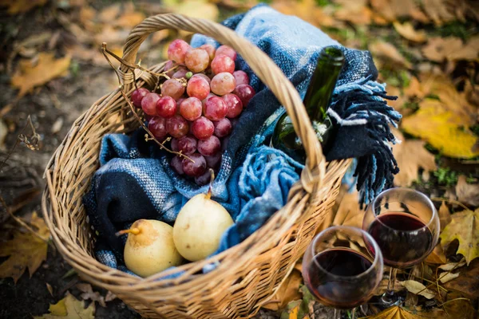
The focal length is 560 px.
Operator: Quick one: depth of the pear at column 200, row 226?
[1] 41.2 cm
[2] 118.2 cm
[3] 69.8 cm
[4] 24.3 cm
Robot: 3
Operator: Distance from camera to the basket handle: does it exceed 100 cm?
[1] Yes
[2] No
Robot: 2
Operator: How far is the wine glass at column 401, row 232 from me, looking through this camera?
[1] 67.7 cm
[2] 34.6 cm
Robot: 1
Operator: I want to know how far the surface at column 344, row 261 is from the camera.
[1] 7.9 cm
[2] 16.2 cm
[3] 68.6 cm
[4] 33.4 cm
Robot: 3
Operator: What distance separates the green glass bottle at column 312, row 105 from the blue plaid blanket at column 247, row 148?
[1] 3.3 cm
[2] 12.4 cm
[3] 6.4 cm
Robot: 2
